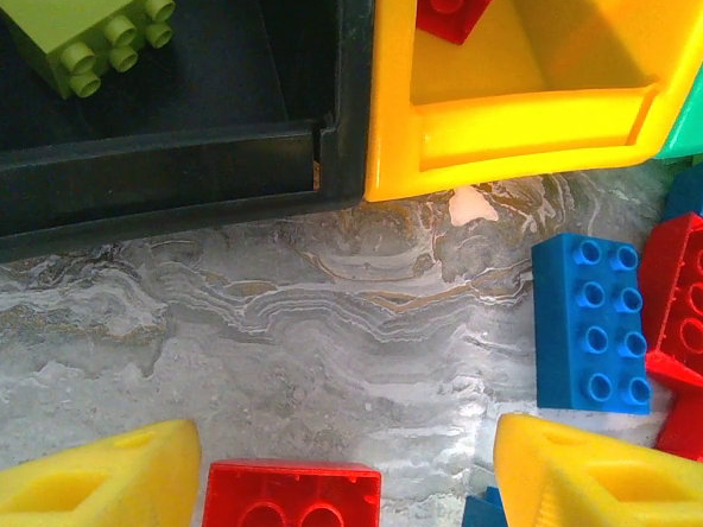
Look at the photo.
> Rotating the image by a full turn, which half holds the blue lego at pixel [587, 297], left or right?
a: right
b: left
a
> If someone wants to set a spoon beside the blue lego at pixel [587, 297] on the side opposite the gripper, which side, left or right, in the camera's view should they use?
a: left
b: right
b
